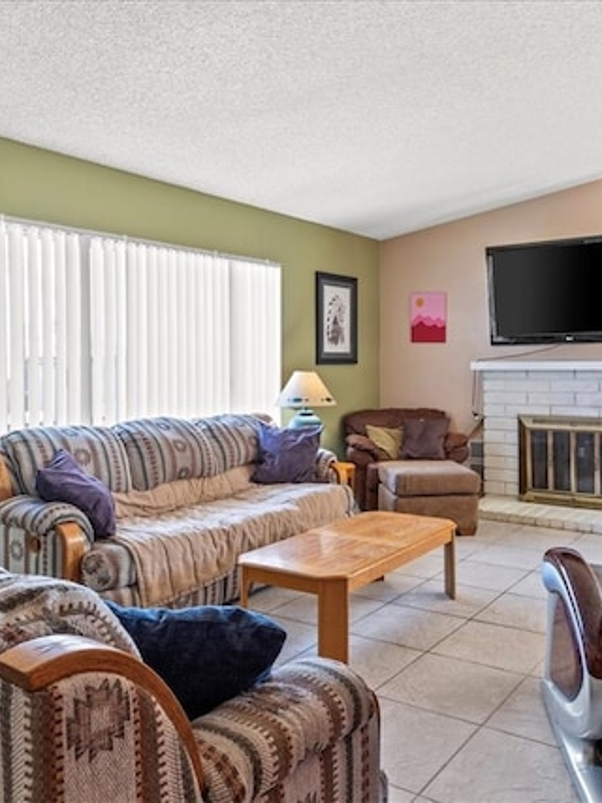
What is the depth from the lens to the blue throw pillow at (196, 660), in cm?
131.4
